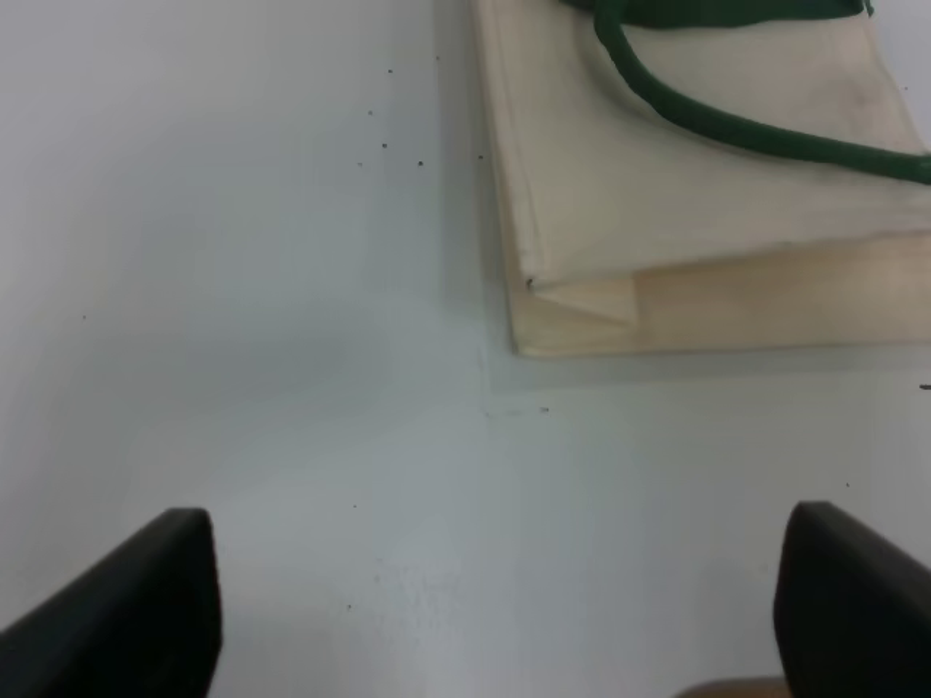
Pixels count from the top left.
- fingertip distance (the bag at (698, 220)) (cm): 31.4
